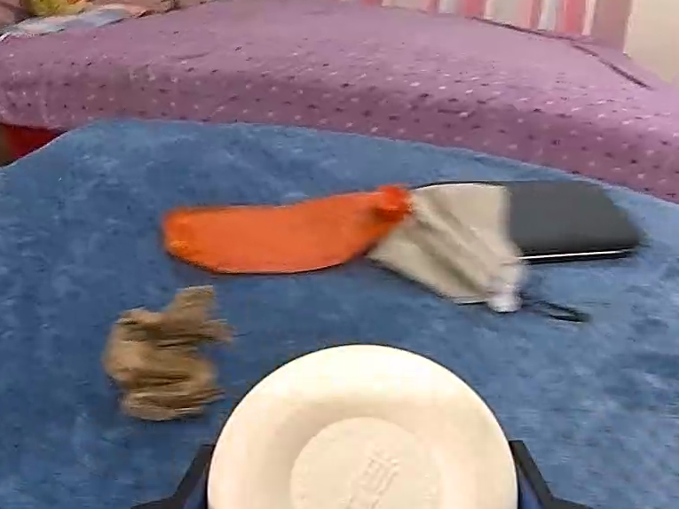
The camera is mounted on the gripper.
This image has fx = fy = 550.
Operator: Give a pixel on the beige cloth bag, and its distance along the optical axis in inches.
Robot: (461, 251), 12 inches
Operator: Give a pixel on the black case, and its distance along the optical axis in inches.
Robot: (572, 222), 14 inches
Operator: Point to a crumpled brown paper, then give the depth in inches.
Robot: (163, 357), 8 inches
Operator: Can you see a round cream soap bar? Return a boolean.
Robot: true
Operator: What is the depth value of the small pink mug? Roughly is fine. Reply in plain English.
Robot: I can't tell, because I don't see any small pink mug.
